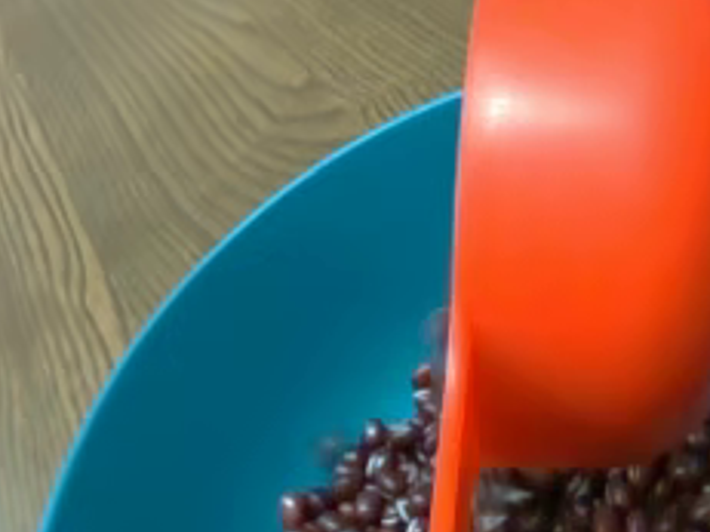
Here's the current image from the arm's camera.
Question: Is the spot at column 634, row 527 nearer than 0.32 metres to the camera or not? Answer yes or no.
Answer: yes

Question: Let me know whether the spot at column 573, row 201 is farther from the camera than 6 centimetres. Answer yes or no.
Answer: yes

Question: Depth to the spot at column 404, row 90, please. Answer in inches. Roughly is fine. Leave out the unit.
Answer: 17

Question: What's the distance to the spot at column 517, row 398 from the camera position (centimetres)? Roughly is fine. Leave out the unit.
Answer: 10

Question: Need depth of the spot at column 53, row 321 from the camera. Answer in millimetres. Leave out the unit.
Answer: 430

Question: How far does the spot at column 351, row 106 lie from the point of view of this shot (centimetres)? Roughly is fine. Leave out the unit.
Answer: 43

